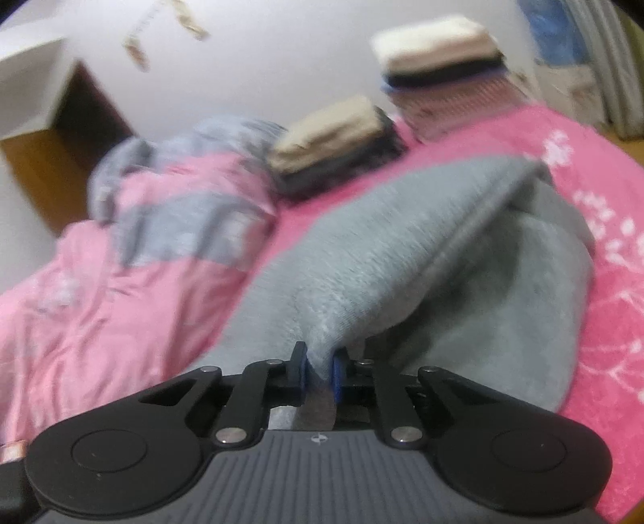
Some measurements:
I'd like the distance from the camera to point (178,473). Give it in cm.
about 4.5 centimeters
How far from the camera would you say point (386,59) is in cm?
about 41.4 centimeters
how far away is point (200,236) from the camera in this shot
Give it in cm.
about 45.4 centimeters
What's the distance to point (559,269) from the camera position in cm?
about 13.3 centimeters
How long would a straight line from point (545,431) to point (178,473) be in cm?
about 8.2 centimeters
